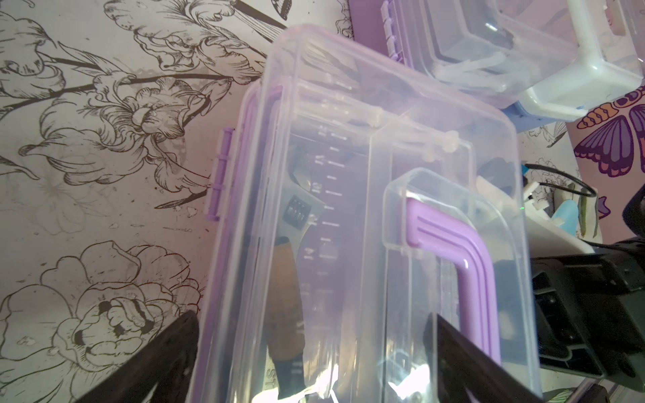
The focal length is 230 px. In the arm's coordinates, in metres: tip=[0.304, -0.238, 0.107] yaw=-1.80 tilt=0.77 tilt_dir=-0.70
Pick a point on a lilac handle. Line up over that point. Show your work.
Lilac handle: pixel (437, 232)
Spot straight below the gripper: (263, 286)
Gap right in the image: about 0.057 m
Gap up in the image: about 0.036 m
Image right, in the arm's axes = (cos(yaw), sin(yaw)) = (cos(-1.80), sin(-1.80)) = (-0.227, -0.974)
Image up, in the arm's axes = (-sin(yaw), cos(yaw)) = (0.974, -0.227)
Move = gap right * image right + gap up * image up = 0.057 * (-0.227, -0.974) + 0.036 * (0.974, -0.227) = (0.022, -0.064) m
Target = tip + move = (0.304, -0.238) + (0.022, -0.064) = (0.326, -0.302) m
Length of the move = sqrt(0.022^2 + (-0.064)^2) = 0.068 m
Lined up before the move (within 0.02 m)? 0.068 >= 0.02, so no
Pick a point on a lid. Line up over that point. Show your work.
Lid: pixel (489, 46)
Spot straight below the gripper: (263, 286)
Gap right in the image: about 0.138 m
Gap up in the image: about 0.167 m
Image right, in the arm's axes = (cos(yaw), sin(yaw)) = (cos(-1.80), sin(-1.80)) = (-0.227, -0.974)
Image up, in the arm's axes = (-sin(yaw), cos(yaw)) = (0.974, -0.227)
Move = gap right * image right + gap up * image up = 0.138 * (-0.227, -0.974) + 0.167 * (0.974, -0.227) = (0.131, -0.172) m
Target = tip + move = (0.304, -0.238) + (0.131, -0.172) = (0.435, -0.410) m
Length of the move = sqrt(0.131^2 + (-0.172)^2) = 0.216 m
Lined up before the move (within 0.02 m)? 0.216 >= 0.02, so no
